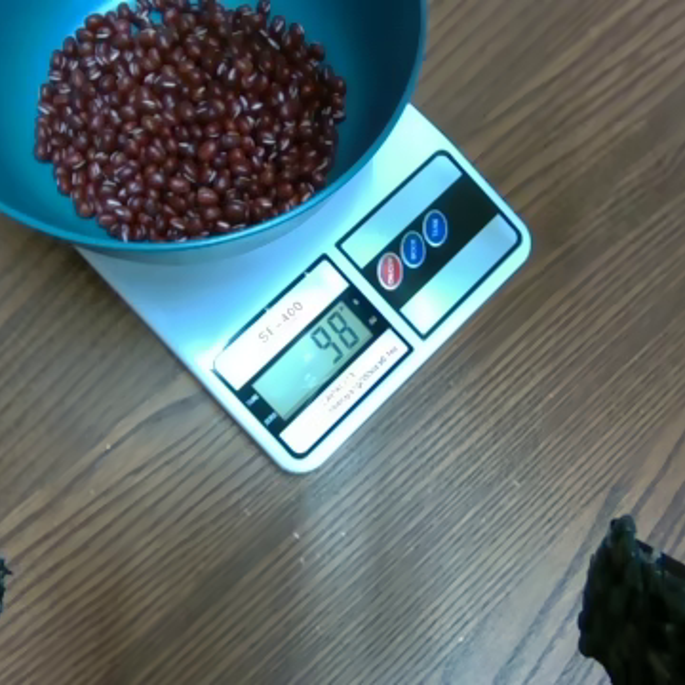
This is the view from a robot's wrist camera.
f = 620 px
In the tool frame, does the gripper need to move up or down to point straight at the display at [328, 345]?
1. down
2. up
1
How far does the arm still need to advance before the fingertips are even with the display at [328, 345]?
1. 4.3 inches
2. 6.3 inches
2
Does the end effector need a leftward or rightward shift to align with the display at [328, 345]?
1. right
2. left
1
